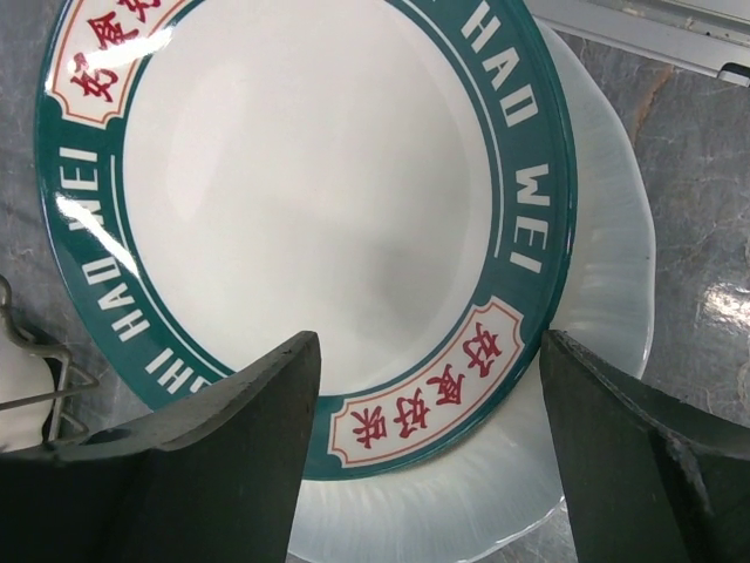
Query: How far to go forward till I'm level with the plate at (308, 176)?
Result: 65mm
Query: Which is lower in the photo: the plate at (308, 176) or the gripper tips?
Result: the gripper tips
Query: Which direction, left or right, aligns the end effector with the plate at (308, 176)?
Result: left
